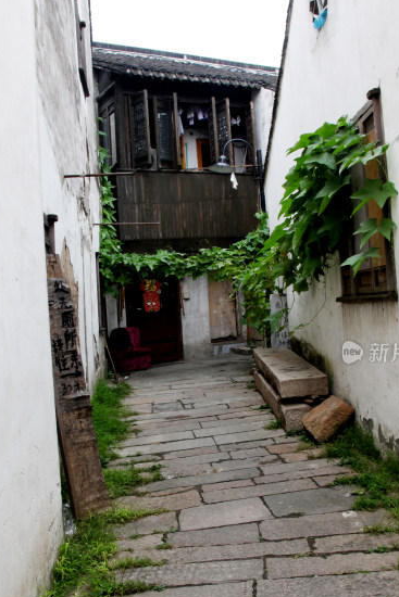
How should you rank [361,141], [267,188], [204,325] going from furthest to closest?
[204,325]
[267,188]
[361,141]

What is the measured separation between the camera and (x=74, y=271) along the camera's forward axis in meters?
6.17

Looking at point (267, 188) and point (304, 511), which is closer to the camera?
point (304, 511)

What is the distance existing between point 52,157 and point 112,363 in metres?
5.71

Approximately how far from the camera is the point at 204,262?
40.4 ft

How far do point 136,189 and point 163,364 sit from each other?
4202 millimetres

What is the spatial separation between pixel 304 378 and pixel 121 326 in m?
8.02

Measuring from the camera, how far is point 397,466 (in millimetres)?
3667

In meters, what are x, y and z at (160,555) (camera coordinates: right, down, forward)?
(-0.23, 1.47, 2.86)

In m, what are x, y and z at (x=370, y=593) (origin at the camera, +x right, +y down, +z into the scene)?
(0.80, 1.39, 2.29)

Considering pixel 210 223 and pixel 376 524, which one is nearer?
pixel 376 524

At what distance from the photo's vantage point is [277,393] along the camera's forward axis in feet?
18.8

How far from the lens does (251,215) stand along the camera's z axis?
511 inches

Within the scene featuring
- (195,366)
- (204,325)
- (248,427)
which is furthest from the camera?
(204,325)

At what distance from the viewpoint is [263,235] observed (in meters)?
12.1

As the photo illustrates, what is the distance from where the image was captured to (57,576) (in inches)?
104

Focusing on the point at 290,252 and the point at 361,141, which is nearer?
the point at 361,141

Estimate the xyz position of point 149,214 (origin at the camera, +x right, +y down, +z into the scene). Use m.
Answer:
(-1.12, -1.88, 12.09)

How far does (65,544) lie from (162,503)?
2.93 feet

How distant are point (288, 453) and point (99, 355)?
524cm

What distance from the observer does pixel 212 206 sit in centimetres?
1264

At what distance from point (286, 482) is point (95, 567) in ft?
5.54

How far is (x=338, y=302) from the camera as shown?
5.10 meters
